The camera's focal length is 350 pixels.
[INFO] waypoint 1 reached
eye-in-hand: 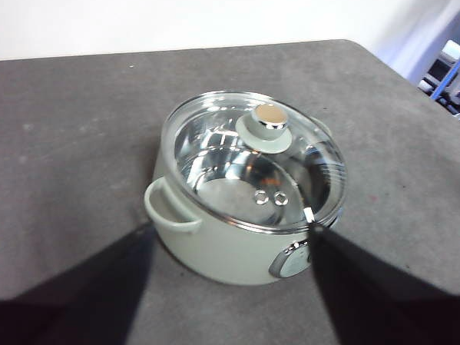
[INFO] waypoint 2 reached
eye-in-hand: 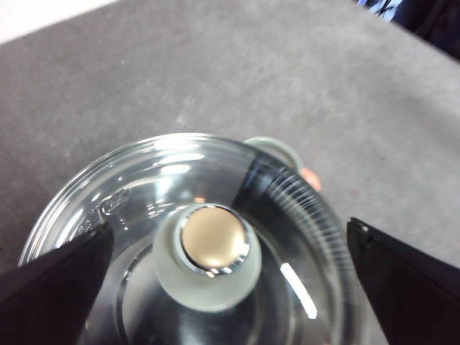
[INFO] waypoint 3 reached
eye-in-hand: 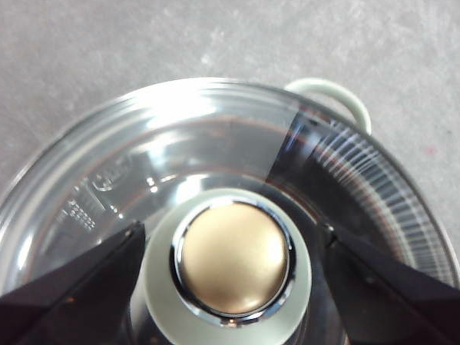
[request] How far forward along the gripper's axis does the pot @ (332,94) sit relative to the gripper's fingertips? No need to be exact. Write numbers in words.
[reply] Fourteen centimetres
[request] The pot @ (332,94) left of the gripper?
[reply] No
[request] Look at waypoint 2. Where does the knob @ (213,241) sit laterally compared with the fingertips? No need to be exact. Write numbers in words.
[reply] Left by one centimetre
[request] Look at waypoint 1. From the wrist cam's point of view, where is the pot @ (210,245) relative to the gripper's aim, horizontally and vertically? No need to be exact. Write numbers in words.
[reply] Left by two centimetres, down by fifteen centimetres
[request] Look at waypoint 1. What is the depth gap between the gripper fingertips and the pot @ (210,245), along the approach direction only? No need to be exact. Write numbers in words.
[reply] Twenty-one centimetres
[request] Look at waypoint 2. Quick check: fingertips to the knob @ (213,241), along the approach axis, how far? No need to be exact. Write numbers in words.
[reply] Six centimetres
